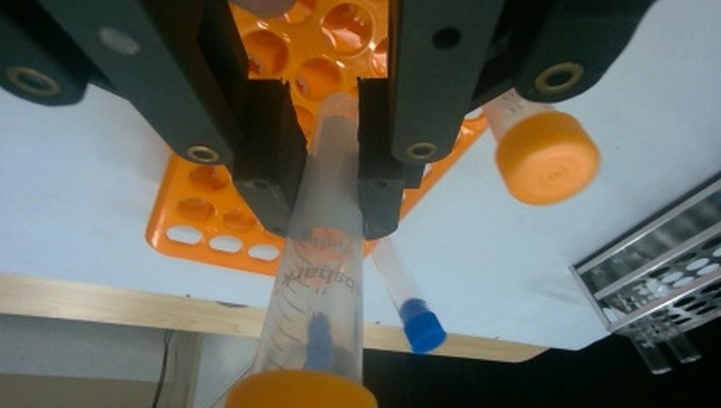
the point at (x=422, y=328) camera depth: 15.5 centimeters
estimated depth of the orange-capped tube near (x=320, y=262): 6.7 centimeters
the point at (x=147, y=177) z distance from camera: 22.7 centimeters
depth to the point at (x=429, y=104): 6.0 centimeters
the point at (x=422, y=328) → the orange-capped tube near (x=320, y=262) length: 10.2 centimeters
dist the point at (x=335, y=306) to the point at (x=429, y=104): 3.7 centimeters
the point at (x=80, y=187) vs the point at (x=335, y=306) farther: the point at (x=80, y=187)
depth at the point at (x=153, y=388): 124.9 centimeters
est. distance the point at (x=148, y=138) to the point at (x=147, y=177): 3.1 centimeters
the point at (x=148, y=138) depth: 20.8 centimeters
